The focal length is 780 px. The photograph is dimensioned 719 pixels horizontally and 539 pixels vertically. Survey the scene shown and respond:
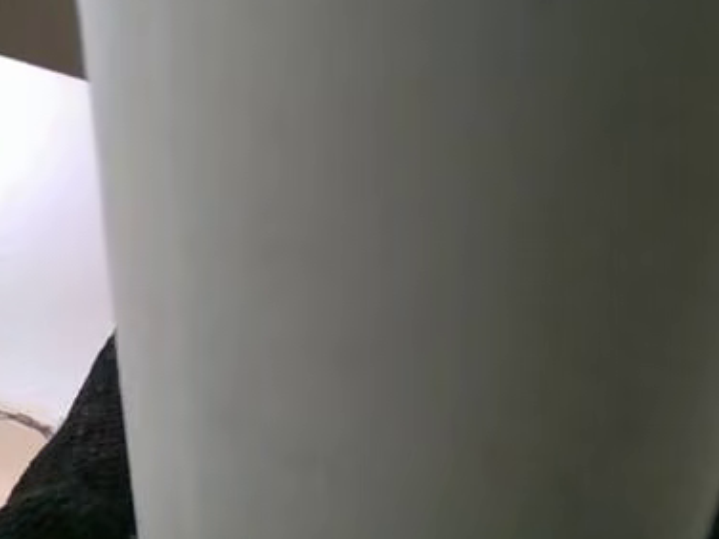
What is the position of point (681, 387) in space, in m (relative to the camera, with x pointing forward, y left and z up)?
(0.071, -0.028, -0.010)

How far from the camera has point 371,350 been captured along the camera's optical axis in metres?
0.082

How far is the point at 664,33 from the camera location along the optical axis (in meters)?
0.071

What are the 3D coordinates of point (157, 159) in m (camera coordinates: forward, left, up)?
(0.082, 0.022, 0.012)

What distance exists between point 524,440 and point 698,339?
0.73 inches

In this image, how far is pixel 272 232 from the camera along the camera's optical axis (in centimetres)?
8.0

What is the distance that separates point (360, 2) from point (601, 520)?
0.172ft

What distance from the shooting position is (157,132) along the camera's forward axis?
0.082 metres

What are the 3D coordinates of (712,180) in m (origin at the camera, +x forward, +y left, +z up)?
(0.070, -0.030, 0.008)

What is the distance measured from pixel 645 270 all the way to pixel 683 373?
0.037 ft

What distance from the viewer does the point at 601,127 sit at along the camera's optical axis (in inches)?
2.80

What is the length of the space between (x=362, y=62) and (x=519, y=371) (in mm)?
33

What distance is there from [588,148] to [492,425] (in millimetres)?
26

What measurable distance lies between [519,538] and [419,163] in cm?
3.7

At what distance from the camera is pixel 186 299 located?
0.084 metres

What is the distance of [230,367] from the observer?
8.6 cm

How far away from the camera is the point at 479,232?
0.252 feet

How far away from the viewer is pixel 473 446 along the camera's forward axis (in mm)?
79
